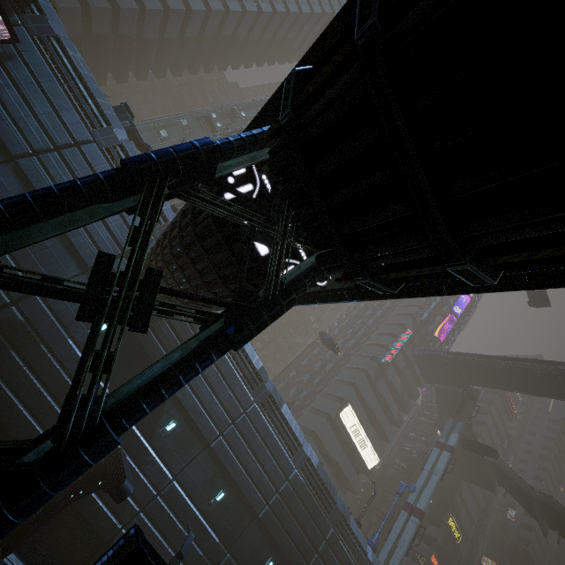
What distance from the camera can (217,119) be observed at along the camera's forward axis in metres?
35.5

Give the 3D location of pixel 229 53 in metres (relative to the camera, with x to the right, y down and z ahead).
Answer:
(-8.69, -37.89, 46.72)

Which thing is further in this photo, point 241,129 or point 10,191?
point 241,129

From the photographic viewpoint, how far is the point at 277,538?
1855 cm

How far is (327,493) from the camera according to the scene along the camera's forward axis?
21.9 m

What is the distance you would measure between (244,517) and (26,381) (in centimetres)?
1461

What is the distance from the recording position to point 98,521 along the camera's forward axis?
13.6 metres

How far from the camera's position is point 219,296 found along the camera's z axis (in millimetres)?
8977

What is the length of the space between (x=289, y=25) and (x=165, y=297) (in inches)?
2192

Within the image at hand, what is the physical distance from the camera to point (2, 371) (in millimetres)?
12297

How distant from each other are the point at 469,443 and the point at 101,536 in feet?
144

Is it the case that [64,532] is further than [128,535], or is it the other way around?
[64,532]

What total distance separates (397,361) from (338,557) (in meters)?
29.7

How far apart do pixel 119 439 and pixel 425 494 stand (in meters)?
41.6

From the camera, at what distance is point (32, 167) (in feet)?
44.7

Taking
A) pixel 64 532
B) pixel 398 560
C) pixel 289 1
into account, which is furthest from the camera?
pixel 289 1

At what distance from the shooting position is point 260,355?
63.1 m

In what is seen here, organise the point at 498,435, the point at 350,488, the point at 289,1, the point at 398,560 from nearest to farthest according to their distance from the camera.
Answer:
the point at 398,560, the point at 350,488, the point at 289,1, the point at 498,435

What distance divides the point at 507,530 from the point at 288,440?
76108 mm

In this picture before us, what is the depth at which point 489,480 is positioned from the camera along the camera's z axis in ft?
147

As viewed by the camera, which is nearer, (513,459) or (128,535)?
(128,535)

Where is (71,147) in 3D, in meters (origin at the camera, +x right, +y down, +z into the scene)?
(-10.88, -6.96, 14.60)

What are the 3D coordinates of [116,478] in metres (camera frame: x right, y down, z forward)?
(-6.95, 8.25, 11.87)
